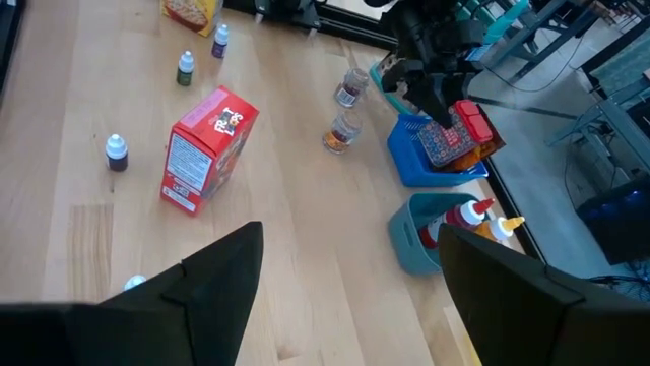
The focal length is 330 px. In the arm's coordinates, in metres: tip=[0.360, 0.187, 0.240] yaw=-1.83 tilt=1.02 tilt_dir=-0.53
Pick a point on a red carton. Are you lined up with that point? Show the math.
Red carton: pixel (208, 135)
Where the gripper would land, going straight down: (224, 345)
Gap right in the picture ≈ -0.056 m
Gap up in the picture ≈ 0.134 m
Picture right, in the arm's axes = (cos(yaw), sin(yaw)) = (cos(-1.83), sin(-1.83)) = (-0.256, -0.967)
Picture up, in the arm's axes = (-sin(yaw), cos(yaw)) = (0.967, -0.256)
Move = gap right · picture right + gap up · picture up = -0.056 · (-0.256, -0.967) + 0.134 · (0.967, -0.256) = (0.144, 0.020) m
Target = tip + move = (0.360, 0.187) + (0.144, 0.020) = (0.504, 0.207) m
Length of the move = √(0.144² + 0.020²) = 0.145 m
Lined up (within 0.02 m)? 0.145 ≥ 0.02, so no
